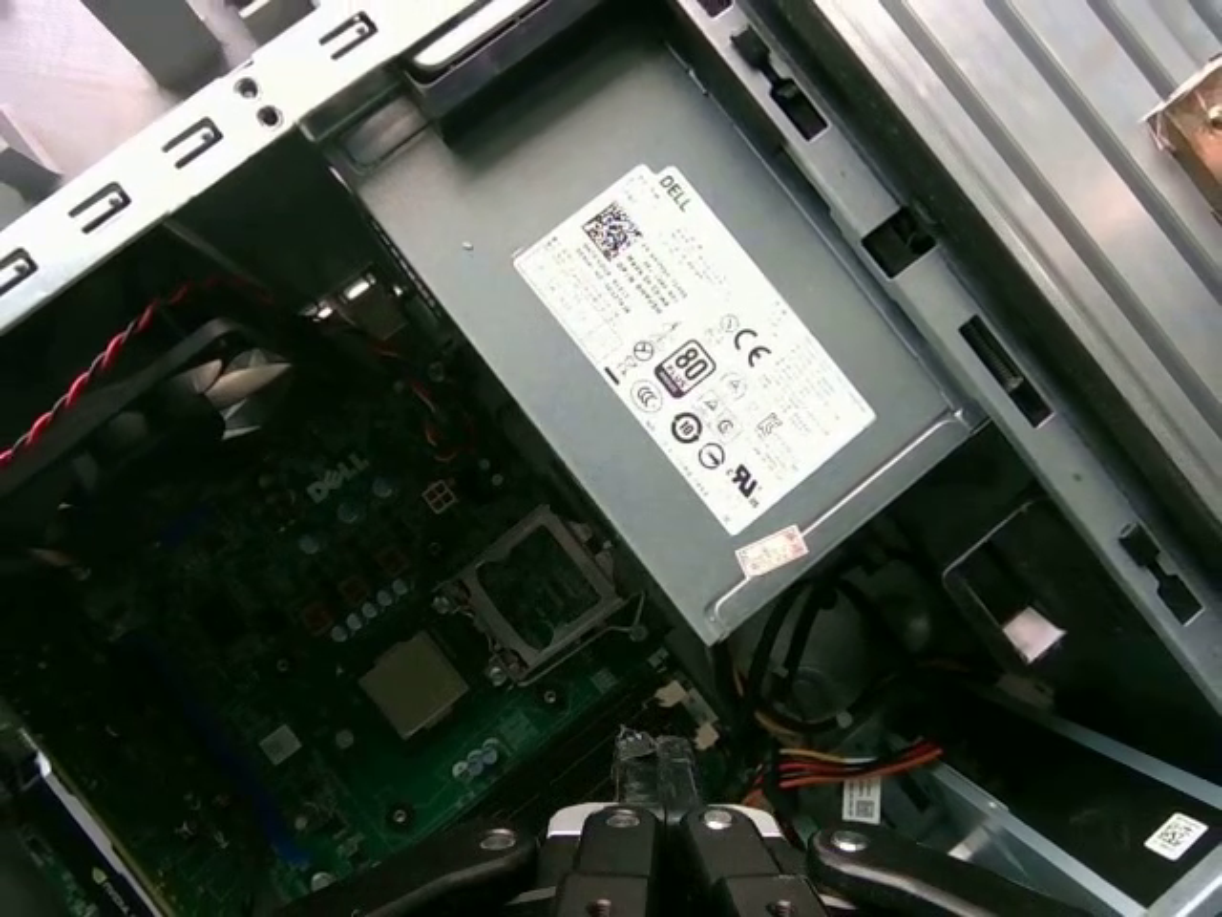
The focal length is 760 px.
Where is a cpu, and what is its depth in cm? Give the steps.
Location: (415, 684)
Opposite edges: (388, 651), (441, 719)
Apparent size = sqrt((441 - 388)^2 + (719 - 651)^2) = 86 px
Actual size: about 3.3 cm
Distance = focal length * actual size / apparent size = 760 * 3.3 / 86 = 29.2 cm
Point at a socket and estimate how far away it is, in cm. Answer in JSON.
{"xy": [539, 583], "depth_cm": 29.9}
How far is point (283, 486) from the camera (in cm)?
30.1
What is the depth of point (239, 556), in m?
0.299
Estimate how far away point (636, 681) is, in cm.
30.3
